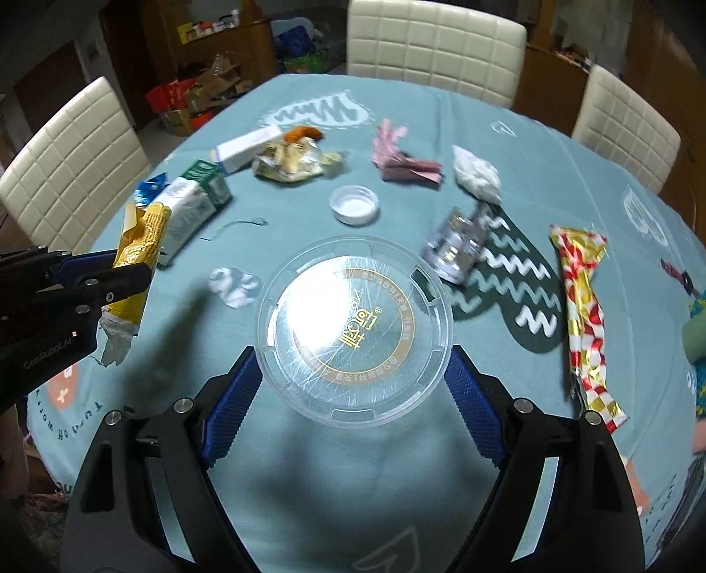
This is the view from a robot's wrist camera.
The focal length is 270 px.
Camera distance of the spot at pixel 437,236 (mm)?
Its depth is about 220 millimetres.
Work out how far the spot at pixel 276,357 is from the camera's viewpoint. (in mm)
Around 114 millimetres.
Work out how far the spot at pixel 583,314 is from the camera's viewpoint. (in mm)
Depth: 167 millimetres.
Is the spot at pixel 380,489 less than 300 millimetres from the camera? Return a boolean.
True
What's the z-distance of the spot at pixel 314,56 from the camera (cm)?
181 centimetres.
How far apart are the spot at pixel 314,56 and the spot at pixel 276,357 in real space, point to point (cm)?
Approximately 271 centimetres.
